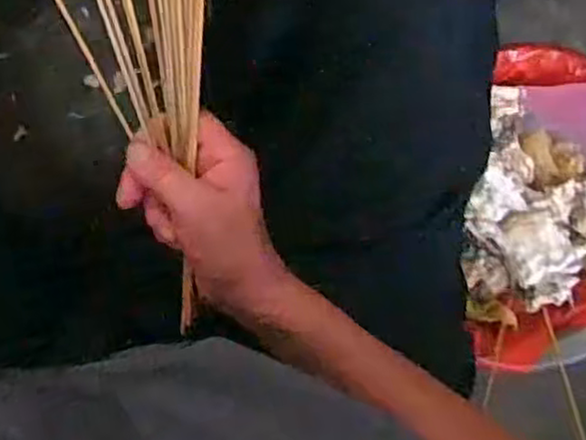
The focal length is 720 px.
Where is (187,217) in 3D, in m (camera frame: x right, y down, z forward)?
(-0.062, -0.002, 0.414)

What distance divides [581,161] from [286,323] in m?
0.367

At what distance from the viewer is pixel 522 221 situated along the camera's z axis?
64.6 cm

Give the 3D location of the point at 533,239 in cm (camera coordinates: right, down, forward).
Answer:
(20.3, 1.4, 63.6)

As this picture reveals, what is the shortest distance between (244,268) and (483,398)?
291mm

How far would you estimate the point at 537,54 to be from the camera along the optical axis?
618mm

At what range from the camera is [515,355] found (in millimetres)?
635

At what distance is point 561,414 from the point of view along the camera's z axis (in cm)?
61.7

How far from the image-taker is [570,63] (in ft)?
2.025

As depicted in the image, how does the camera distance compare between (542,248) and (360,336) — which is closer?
(360,336)

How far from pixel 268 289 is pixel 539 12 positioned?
0.624 meters

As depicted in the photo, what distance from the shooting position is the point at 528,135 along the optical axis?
65.8 centimetres

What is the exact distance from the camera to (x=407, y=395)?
0.454 m

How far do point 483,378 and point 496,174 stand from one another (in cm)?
16.9

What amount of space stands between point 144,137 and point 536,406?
0.391 m

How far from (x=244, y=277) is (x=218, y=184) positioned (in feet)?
0.182

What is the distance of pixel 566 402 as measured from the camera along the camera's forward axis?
0.624 m

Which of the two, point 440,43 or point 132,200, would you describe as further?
point 440,43

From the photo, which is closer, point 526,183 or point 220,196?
point 220,196

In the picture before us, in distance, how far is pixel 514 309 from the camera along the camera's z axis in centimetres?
66.6

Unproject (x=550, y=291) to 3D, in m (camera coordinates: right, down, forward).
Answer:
(0.223, 0.060, 0.663)
